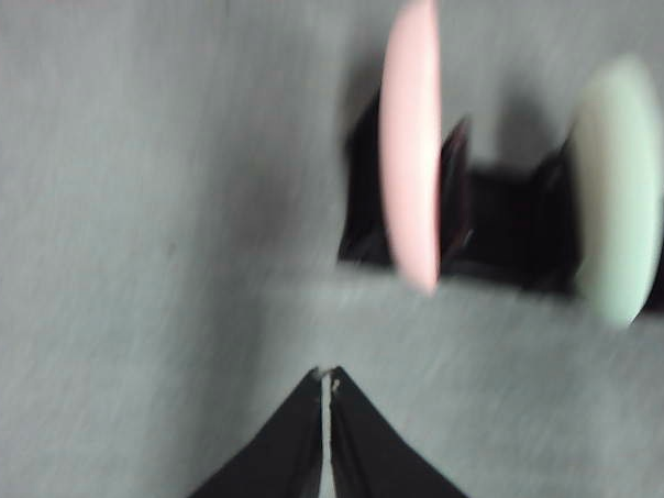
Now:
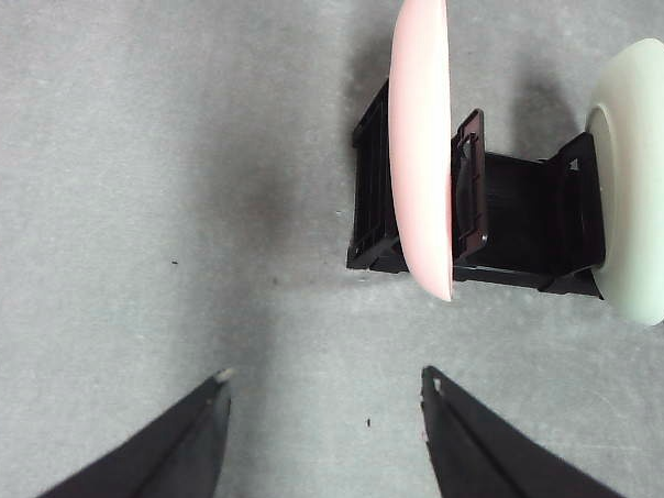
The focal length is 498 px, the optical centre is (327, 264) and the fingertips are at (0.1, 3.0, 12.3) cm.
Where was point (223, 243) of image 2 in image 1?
[220, 234]
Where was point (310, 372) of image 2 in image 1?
[300, 356]
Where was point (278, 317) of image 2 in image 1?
[270, 303]
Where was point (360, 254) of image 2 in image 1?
[350, 248]
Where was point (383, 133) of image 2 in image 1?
[374, 134]
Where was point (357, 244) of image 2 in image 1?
[348, 239]
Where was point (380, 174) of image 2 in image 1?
[371, 175]
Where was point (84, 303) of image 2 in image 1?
[82, 283]
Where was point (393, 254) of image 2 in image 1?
[381, 250]
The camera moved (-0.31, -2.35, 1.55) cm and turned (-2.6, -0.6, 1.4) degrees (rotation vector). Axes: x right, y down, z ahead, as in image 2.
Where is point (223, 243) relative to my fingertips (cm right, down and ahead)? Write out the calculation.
In image 1: (220, 234)
Lens distortion: small
With the camera's turn undone = (220, 234) rotated by (2.6, 0.6, -1.4) degrees = (224, 214)
Parallax in y = 214 - 243 = -29 px
Pixels from centre = 214 - 264 = -50 px
Depth = (focal length * move down - pixels from centre * move ahead) / parallax = (498 * (-2.35) - (-50) * 1.55) / (-29) = (-1170.3 - (-77.5)) / (-29) = -1092.8 / (-29) = 37.7 cm
Right of the camera = (x - centre x) * depth / focal length = (223 - 327) * 37.7 / 498 = -7.9 cm
Down from the camera = (y - centre y) * depth / focal length = (243 - 264) * 37.7 / 498 = -1.6 cm
From the fingertips = (right, down, depth) - fingertips = (-7.9, -1.6, 37.7) - (0.1, 3.0, 12.3) = (-8.0, -4.6, 25.4) cm
Between the fingers? no
